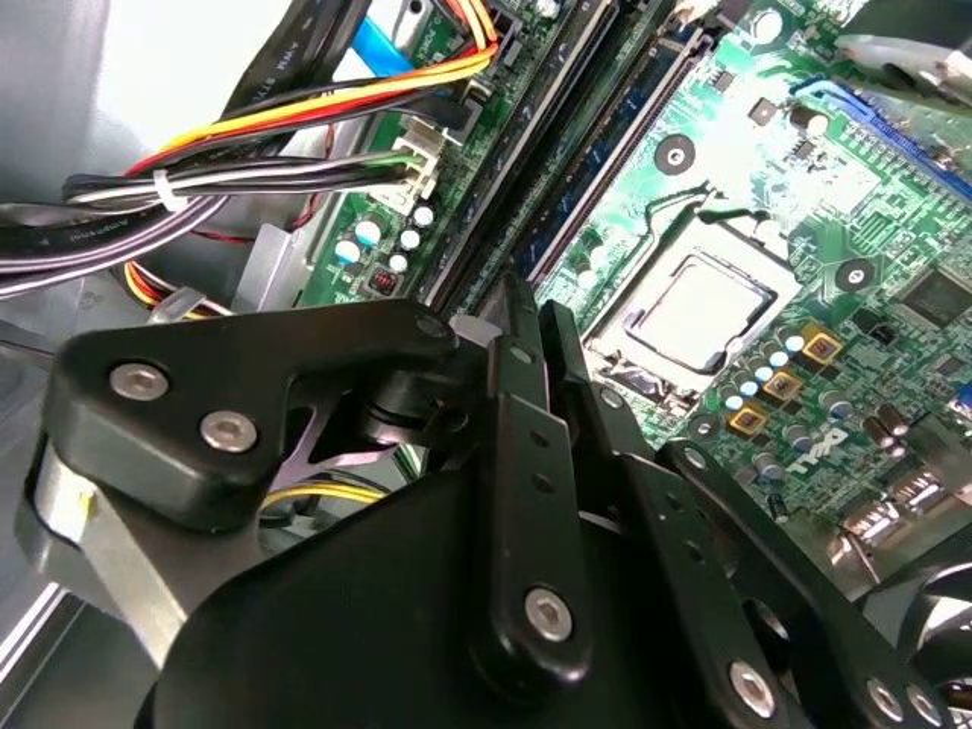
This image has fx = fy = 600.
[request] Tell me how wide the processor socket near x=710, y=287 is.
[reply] About 6.6 centimetres
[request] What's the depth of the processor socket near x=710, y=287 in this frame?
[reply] About 19.6 centimetres
